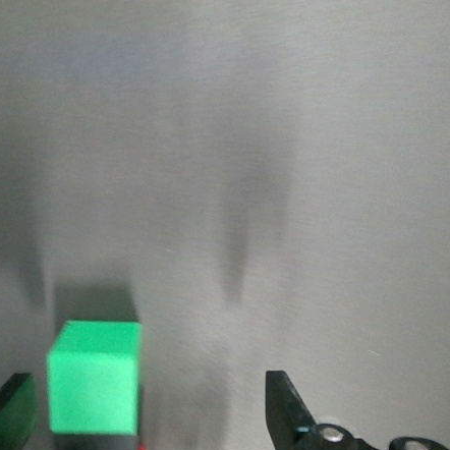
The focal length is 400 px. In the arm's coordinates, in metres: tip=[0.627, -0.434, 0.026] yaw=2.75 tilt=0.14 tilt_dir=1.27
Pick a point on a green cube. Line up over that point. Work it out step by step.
Green cube: pixel (94, 377)
Where the gripper would land: (154, 361)
Gap right in the picture ≈ -0.022 m
Gap up in the picture ≈ 0.016 m (measured in the arm's xy plane; from this camera angle, the point appears below the landing spot)
Picture right, in the arm's axes = (cos(yaw), sin(yaw)) = (cos(2.75), sin(2.75)) = (-0.924, 0.382)
Picture up, in the arm's axes = (-sin(yaw), cos(yaw)) = (-0.382, -0.924)
Move = gap right * picture right + gap up * picture up = -0.022 * (-0.924, 0.382) + 0.016 * (-0.382, -0.924) = (0.014, -0.023) m
Goal = tip + move = (0.627, -0.434) + (0.014, -0.023) = (0.641, -0.457) m
Length of the move = sqrt(0.014^2 + (-0.023)^2) = 0.027 m
Lined up before moving (within 0.02 m)? 0.027 >= 0.02, so no
